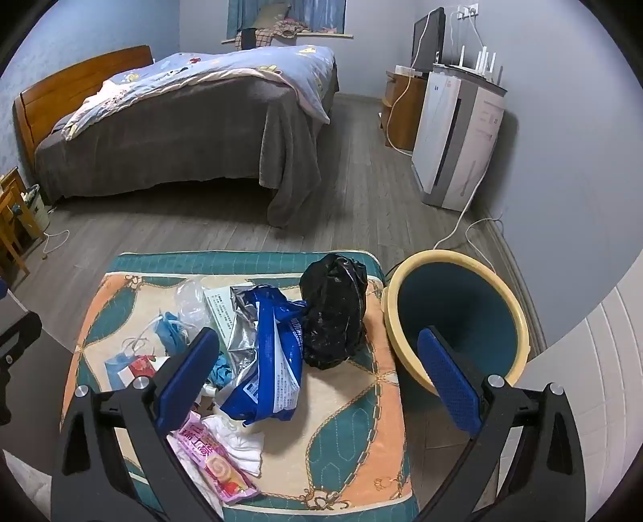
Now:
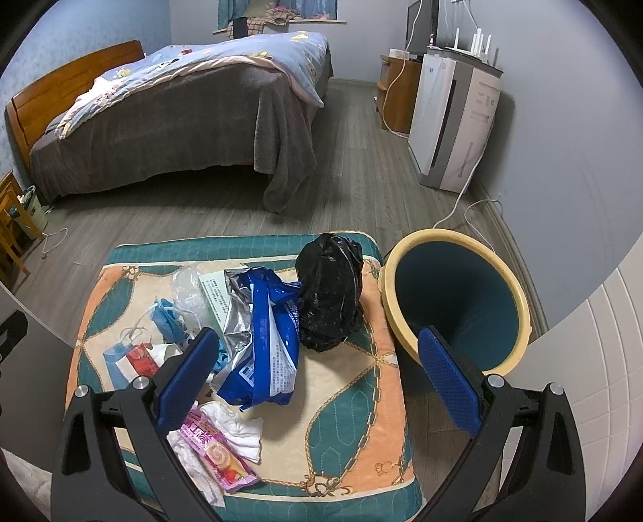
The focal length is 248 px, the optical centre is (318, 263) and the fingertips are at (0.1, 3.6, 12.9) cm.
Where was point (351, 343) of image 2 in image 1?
[353, 362]
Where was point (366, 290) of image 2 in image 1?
[369, 310]
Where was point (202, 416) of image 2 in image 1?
[203, 429]
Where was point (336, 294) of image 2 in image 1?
[340, 314]
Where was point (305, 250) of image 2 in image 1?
[310, 269]
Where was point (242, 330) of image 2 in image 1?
[246, 347]
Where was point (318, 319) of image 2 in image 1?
[322, 338]
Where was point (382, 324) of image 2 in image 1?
[384, 343]
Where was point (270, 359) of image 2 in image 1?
[274, 376]
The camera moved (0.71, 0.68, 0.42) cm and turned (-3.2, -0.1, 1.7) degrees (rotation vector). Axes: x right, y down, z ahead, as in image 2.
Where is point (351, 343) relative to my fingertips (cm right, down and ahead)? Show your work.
In image 1: (353, 362)
Lens distortion: small
Corrected for the turn = (353, 362) rotated by (3.2, 0.1, -1.7) degrees = (355, 345)
Shift in x = 355 - 351 = 4 px, too small to triangulate
Estimated depth ≈ 28.4 cm
Right of the camera ≈ 4.1 cm
Down from the camera ≈ 9.7 cm
From the fingertips = (right, down, depth) - fingertips = (4.1, 9.7, 28.4) - (0.1, 3.6, 12.9) = (4.0, 6.1, 15.5) cm
Would the fingertips close on that exact spot? no
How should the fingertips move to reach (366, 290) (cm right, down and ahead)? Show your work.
In image 1: (369, 310)
Lens distortion: small
Corrected for the turn = (369, 310) rotated by (3.2, 0.1, -1.7) degrees = (370, 294)
Shift in x = 370 - 366 = 4 px, too small to triangulate
Estimated depth ≈ 33.4 cm
Right of the camera ≈ 6.6 cm
Down from the camera ≈ 3.8 cm
From the fingertips = (right, down, depth) - fingertips = (6.6, 3.8, 33.4) - (0.1, 3.6, 12.9) = (6.5, 0.2, 20.5) cm
Would the fingertips close on that exact spot? no
